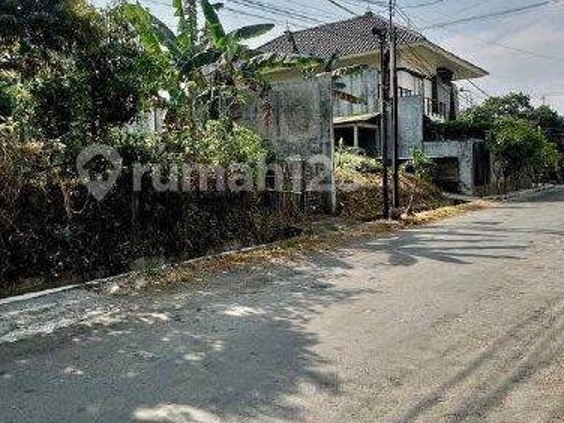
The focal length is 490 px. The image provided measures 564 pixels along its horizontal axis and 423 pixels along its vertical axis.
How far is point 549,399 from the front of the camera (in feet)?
12.4

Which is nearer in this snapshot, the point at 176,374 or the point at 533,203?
the point at 176,374

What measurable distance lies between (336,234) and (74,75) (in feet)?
23.4

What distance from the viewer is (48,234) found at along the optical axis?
7.08m

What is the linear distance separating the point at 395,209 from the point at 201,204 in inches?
341

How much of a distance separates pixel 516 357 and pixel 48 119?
8330mm

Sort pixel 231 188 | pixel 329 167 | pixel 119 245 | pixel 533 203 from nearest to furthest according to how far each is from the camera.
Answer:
pixel 119 245
pixel 231 188
pixel 329 167
pixel 533 203

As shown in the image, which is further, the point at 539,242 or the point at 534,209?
the point at 534,209

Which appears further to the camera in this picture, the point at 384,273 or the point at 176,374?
the point at 384,273

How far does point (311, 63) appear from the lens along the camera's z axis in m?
14.2

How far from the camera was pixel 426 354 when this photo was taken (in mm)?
4598

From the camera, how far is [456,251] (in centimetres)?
999

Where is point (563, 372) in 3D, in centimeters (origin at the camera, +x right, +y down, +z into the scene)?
(215, 123, 427)

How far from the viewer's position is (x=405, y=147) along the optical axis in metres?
26.6

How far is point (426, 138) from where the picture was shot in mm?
26837

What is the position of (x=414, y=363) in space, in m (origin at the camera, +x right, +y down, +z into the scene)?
(1.07, 1.25, 4.39)

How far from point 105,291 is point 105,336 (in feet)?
6.55

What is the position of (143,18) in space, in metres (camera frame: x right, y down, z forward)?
(-2.99, -4.16, 10.09)

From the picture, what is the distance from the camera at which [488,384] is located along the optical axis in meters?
4.00

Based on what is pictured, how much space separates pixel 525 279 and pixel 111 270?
617cm

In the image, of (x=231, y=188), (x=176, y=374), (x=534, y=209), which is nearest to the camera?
(x=176, y=374)

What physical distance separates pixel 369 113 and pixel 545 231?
15163 millimetres

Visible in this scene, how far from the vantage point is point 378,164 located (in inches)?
850
